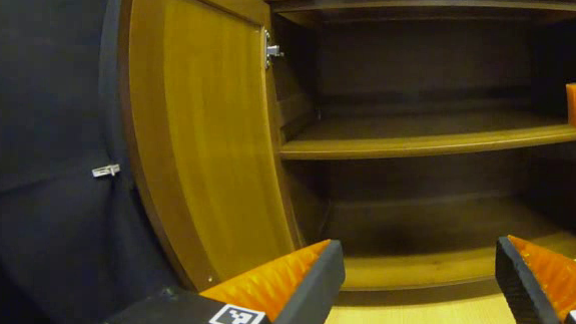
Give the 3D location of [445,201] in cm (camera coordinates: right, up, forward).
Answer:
(40.9, -13.4, 78.9)

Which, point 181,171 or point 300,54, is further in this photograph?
point 300,54

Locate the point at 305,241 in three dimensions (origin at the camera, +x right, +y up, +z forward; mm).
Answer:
(21, -163, 576)

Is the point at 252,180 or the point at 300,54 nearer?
the point at 252,180

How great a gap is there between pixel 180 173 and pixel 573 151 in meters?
0.673

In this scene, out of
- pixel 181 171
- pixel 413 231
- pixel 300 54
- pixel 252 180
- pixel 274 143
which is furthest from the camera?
pixel 413 231

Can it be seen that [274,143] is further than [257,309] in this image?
Yes

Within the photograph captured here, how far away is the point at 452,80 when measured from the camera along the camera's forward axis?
2.181ft

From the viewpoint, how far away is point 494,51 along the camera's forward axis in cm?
60.9

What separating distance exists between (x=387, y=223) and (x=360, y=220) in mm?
71

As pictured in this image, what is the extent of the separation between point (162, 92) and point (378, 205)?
745 mm

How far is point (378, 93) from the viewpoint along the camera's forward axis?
725mm

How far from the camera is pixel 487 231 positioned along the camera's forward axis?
0.604m

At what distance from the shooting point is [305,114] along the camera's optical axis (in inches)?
25.20

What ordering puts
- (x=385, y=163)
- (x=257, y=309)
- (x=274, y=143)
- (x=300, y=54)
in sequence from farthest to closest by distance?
(x=385, y=163)
(x=300, y=54)
(x=274, y=143)
(x=257, y=309)

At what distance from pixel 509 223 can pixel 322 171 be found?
47.6 centimetres

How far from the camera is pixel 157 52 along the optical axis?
0.174 meters

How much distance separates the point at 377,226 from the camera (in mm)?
752

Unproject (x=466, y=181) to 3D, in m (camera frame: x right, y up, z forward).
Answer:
(0.462, -0.074, 0.758)

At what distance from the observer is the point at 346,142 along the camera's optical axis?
0.476 metres

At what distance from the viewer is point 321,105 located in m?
0.770

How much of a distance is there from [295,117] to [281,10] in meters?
0.224
